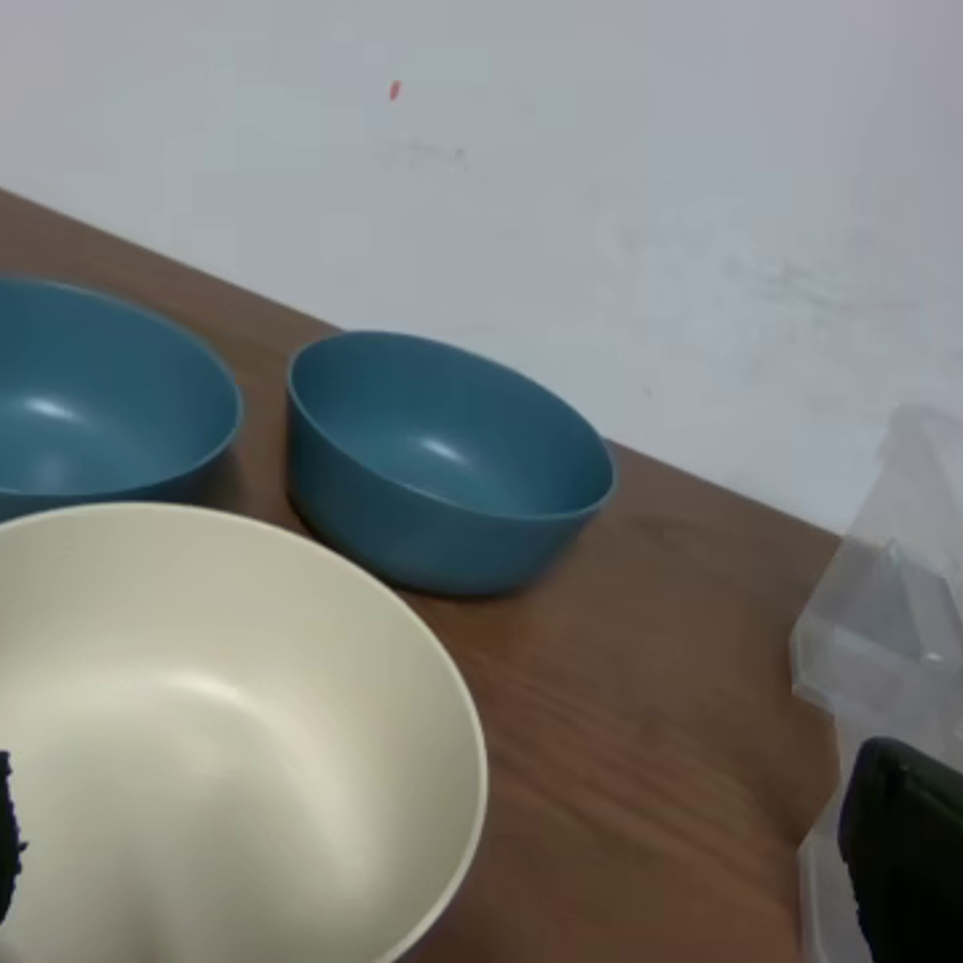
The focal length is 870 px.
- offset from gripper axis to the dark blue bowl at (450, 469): right 22 millimetres, down 141 millimetres
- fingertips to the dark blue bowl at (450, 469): 408 millimetres
